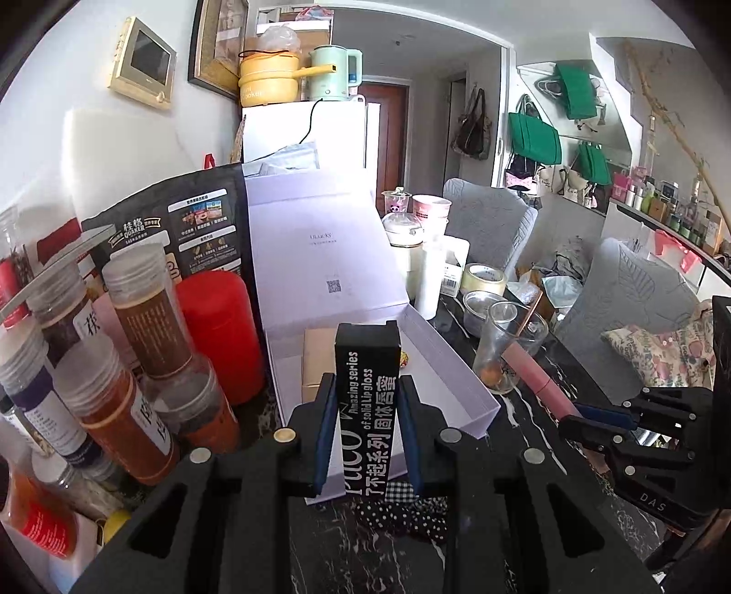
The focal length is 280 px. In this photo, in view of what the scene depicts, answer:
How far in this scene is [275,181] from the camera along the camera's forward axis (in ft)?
1.324

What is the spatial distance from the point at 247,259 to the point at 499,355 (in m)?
0.370

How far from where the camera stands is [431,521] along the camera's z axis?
0.682 feet

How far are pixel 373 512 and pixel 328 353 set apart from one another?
190mm

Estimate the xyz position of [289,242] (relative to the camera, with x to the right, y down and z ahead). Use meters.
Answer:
(-0.114, -0.104, 0.415)

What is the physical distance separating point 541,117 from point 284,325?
7.393ft

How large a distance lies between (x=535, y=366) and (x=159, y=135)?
684 millimetres

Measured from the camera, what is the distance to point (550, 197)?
1789 millimetres

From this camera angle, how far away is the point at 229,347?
27.3cm

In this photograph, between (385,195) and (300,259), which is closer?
(300,259)

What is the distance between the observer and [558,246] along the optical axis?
1.724 m

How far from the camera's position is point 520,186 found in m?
1.606

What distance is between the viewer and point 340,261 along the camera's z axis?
424mm

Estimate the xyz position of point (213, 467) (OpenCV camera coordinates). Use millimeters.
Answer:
(-43, 45, 62)

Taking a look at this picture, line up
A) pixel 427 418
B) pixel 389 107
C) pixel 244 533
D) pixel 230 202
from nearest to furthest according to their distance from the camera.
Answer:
pixel 244 533
pixel 427 418
pixel 230 202
pixel 389 107

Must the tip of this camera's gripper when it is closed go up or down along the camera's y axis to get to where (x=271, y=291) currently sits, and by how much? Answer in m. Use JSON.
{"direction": "up", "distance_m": 0.060}

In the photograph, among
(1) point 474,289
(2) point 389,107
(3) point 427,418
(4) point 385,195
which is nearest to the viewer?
(3) point 427,418

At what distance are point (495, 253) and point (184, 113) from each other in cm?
90.7

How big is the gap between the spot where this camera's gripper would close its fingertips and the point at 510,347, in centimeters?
11.7

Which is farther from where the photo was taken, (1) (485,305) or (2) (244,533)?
(1) (485,305)

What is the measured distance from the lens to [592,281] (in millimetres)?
512

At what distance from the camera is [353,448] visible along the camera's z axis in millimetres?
124

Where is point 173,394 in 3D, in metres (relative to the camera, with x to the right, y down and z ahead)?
(-0.165, 0.074, 0.195)

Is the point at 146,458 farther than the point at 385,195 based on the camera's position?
No

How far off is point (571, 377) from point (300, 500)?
0.444m

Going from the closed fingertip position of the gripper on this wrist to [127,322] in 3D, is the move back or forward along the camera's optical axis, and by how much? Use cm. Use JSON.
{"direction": "forward", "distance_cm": 2.7}

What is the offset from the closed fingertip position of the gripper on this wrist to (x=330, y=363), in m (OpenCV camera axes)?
(-0.039, 0.027, 0.188)
